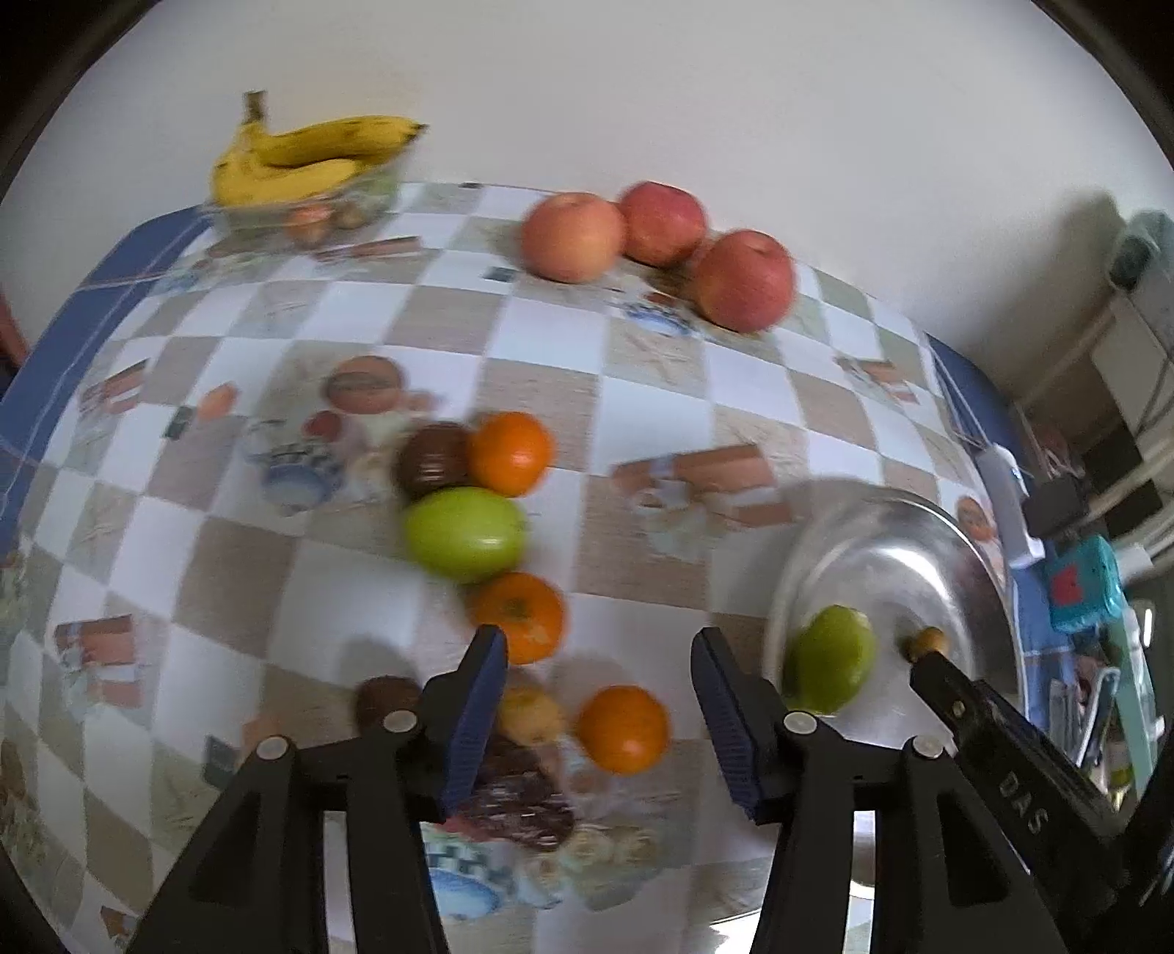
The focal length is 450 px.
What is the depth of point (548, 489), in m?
0.22
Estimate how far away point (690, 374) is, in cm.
26.2
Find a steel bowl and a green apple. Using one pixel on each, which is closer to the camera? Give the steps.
Steel bowl: at (886, 555), depth ≈ 23.7 cm
Green apple: at (467, 534), depth ≈ 16.5 cm
Comparison: 16.5 < 23.7
Closer to the camera: green apple
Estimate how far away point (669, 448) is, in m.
0.24
